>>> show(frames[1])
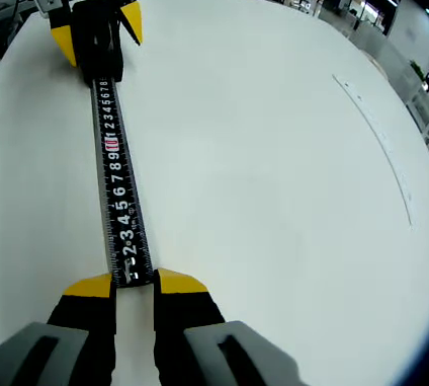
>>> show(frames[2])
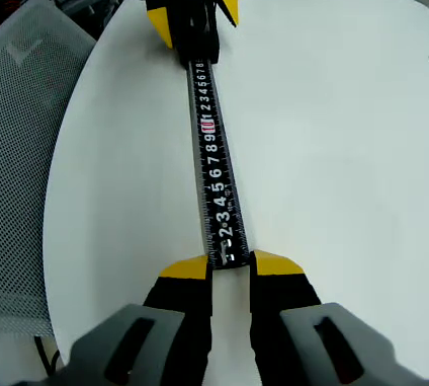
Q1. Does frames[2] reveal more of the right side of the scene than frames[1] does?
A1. No.

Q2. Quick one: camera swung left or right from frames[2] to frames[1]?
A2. Right.

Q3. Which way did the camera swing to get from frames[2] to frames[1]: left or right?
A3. Right.

